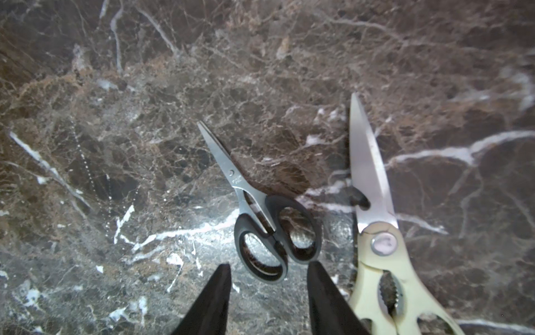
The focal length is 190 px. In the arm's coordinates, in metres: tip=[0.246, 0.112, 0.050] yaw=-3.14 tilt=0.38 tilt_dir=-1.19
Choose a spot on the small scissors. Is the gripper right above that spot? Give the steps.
Small scissors: at (275, 239)
Where the gripper would land: (274, 238)
Error right in the image ≈ 0.001 m
Error up in the image ≈ 0.000 m
Image right, in the arm's axes = (cos(yaw), sin(yaw)) = (cos(-3.14), sin(-3.14)) = (-1.000, -0.002)
Image up, in the arm's axes = (-sin(yaw), cos(yaw)) = (0.002, -1.000)
Move = error right * image right + error up * image up = 0.001 * (-1.000, -0.002) + 0.000 * (0.002, -1.000) = (-0.001, 0.000) m
Goal = tip + move = (0.246, 0.112) + (-0.001, 0.000) = (0.245, 0.112) m
Distance to move = sqrt((-0.001)^2 + 0.000^2) = 0.001 m
Lined up (within 0.02 m)? 0.001 < 0.02, so yes
